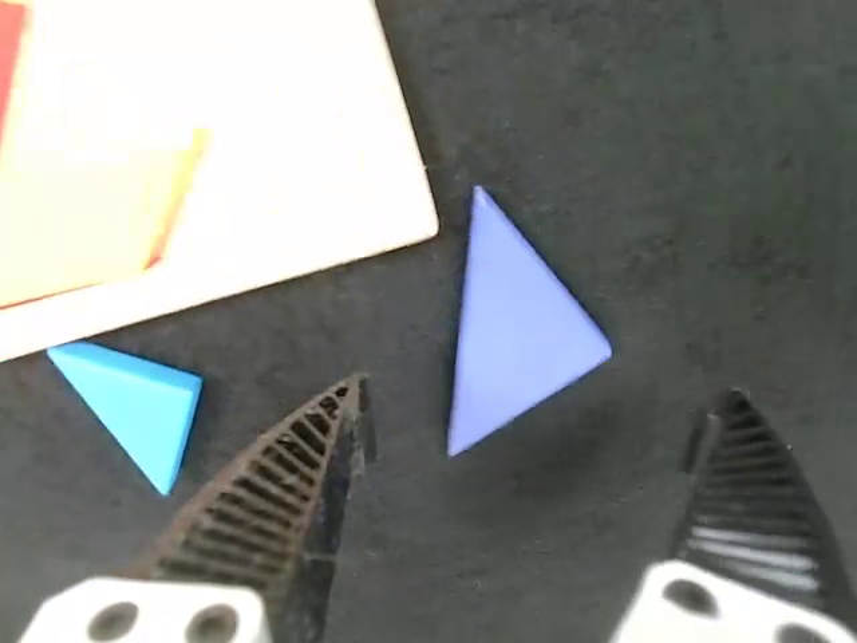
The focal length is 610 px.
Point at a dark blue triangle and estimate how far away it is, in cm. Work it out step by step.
Location: (516, 328)
Opposite edges: (460, 320), (604, 335)
Size in the image = sqrt((604 - 460)**2 + (335 - 320)**2) = 145 px
Physical size ~ 3.4 cm
Depth = focal length * physical size / size in the image = 610 * 3.4 / 145 = 14.3 cm
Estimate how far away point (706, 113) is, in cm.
12.4
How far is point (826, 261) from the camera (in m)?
0.139
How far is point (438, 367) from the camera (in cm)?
15.1
